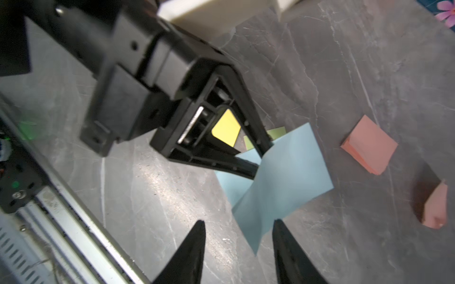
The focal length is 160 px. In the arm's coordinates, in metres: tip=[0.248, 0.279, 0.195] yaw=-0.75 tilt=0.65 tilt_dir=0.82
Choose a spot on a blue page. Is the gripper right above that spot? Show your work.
Blue page: at (293, 178)
Spot straight below the gripper: (234, 190)
Gap right in the picture ≈ 0.041 m
Gap up in the picture ≈ 0.028 m
Picture right, in the arm's axes = (cos(yaw), sin(yaw)) = (cos(-0.75), sin(-0.75)) = (0.732, -0.682)
Picture up, in the arm's axes = (-sin(yaw), cos(yaw)) = (0.682, 0.732)
Move = gap right × picture right + gap up × picture up = 0.041 × (0.732, -0.682) + 0.028 × (0.682, 0.732) = (0.049, -0.007) m
Target = tip + move = (0.248, 0.279) + (0.049, -0.007) = (0.297, 0.272) m
Distance to move = √(0.049² + (-0.007)²) = 0.049 m
Lined up (within 0.02 m)? 0.049 ≥ 0.02, so no
